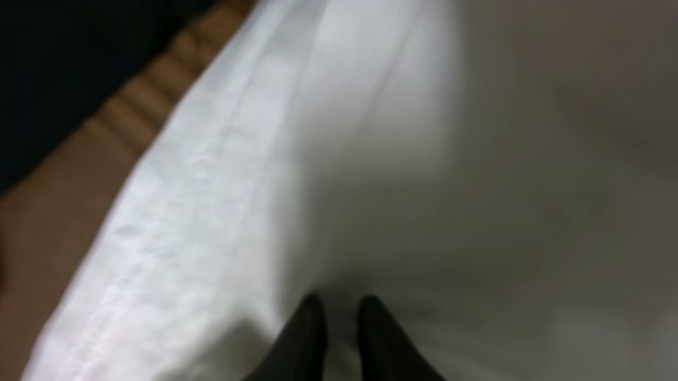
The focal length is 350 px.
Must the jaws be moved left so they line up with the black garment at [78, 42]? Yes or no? yes
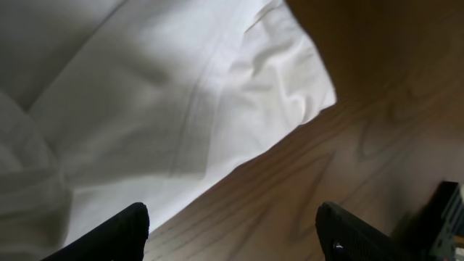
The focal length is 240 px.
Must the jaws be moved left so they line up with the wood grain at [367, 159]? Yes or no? no
